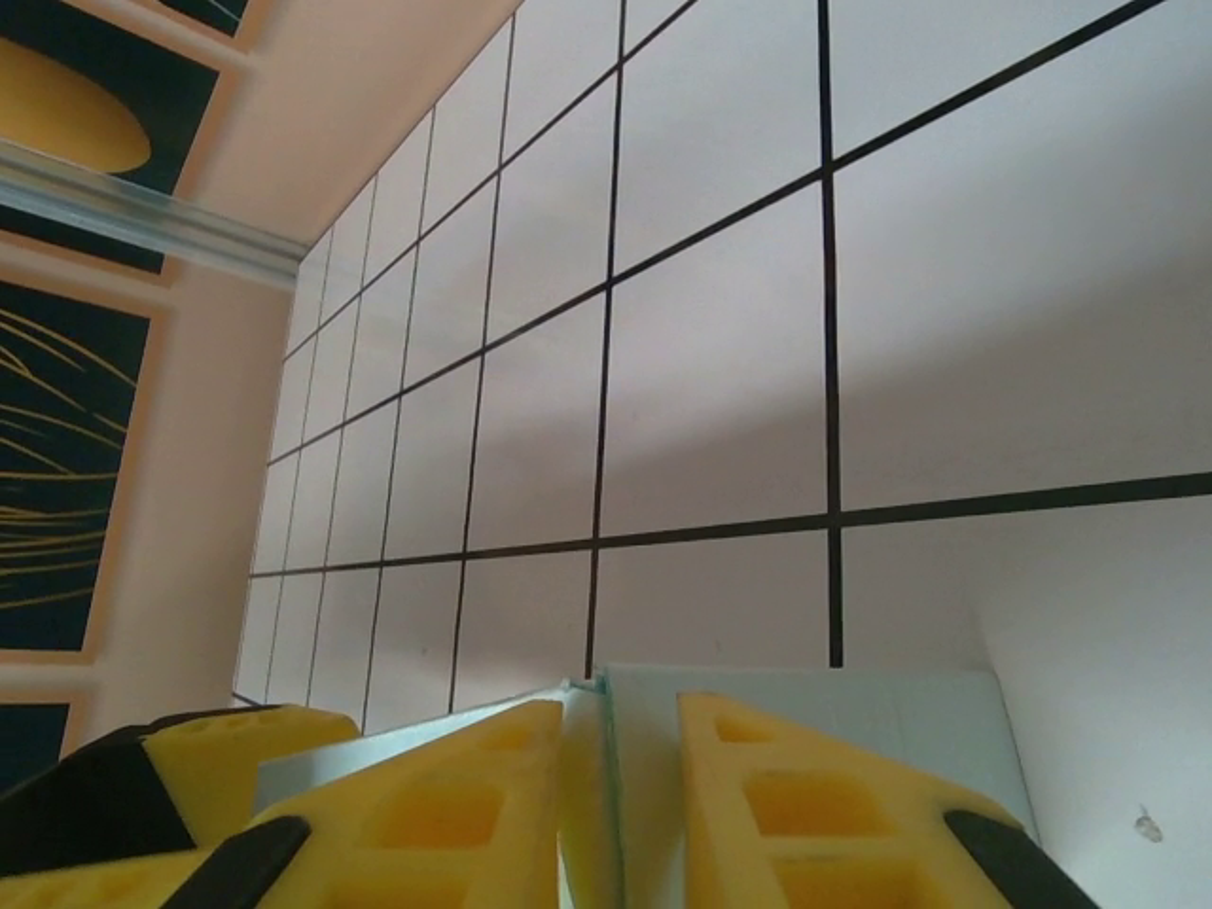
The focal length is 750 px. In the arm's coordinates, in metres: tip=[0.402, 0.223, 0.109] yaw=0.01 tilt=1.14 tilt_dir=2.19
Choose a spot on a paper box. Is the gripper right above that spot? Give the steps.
Paper box: at (919, 716)
Going straight down, the gripper lands at: (885, 740)
Gap right in the picture ~ 0.004 m
Gap up in the picture ~ 0.003 m
Picture right, in the arm's axes = (cos(yaw), sin(yaw)) = (cos(0.01), sin(0.01)) = (1.000, 0.010)
Picture up, in the arm's axes = (-sin(yaw), cos(yaw)) = (-0.010, 1.000)
Move = gap right * picture right + gap up * picture up = 0.004 * (1.000, 0.010) + 0.003 * (-0.010, 1.000) = (0.004, 0.003) m
Target = tip + move = (0.402, 0.223) + (0.004, 0.003) = (0.406, 0.226) m
Length of the move = sqrt(0.004**2 + 0.003**2) = 0.005 m
Lined up (within 0.02 m)? 0.005 < 0.02, so yes
